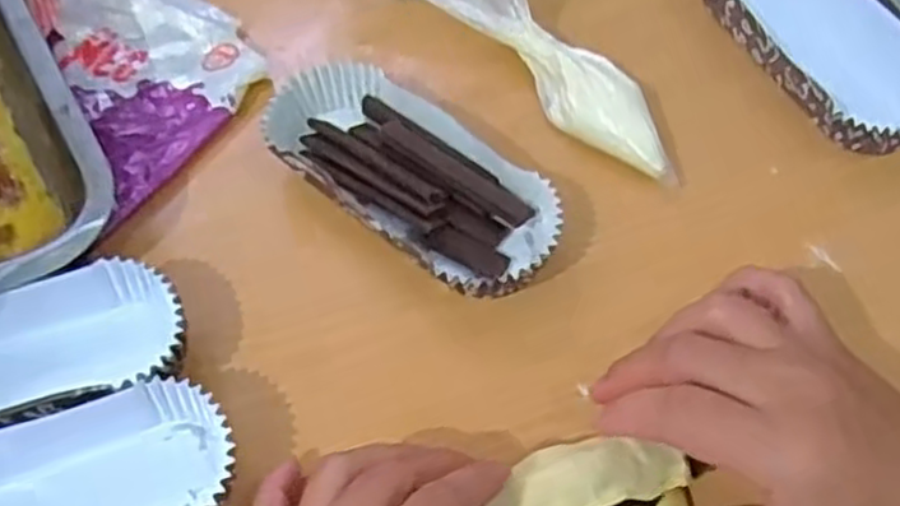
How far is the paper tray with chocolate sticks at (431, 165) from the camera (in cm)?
41.4
